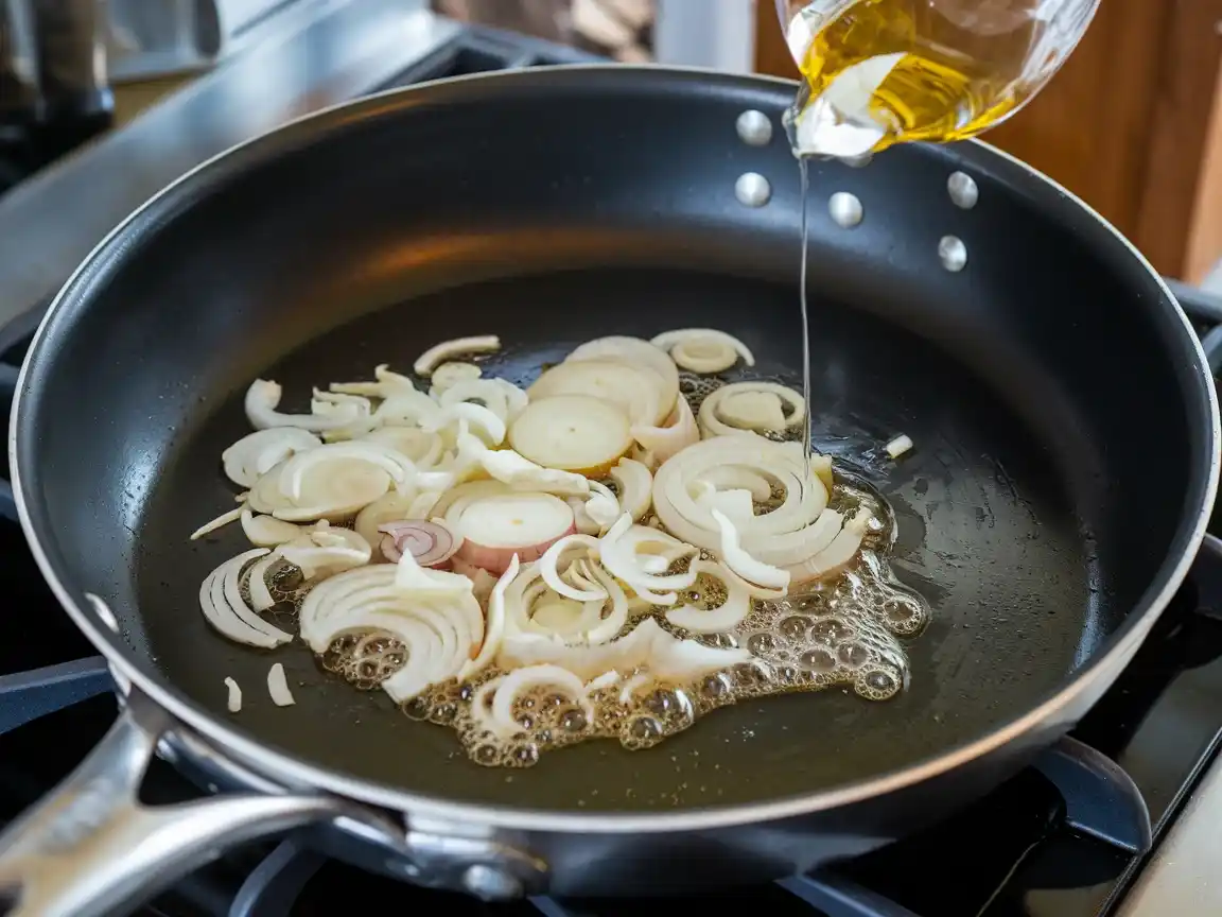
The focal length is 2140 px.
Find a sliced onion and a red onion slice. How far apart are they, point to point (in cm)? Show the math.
Sliced onion: pixel (625, 654), depth ~ 52.8 cm
Red onion slice: pixel (418, 541), depth ~ 55.5 cm
Offset in the image plane ~ 6.0 cm
Depth offset = 55.5 - 52.8 = 2.7 cm
Straight-line distance = sqrt(offset in the image plane**2 + depth offset**2) = sqrt(6.0**2 + 2.7**2) = 6.6 cm
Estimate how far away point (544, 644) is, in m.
0.53
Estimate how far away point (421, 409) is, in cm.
60.3
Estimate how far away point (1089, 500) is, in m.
0.58
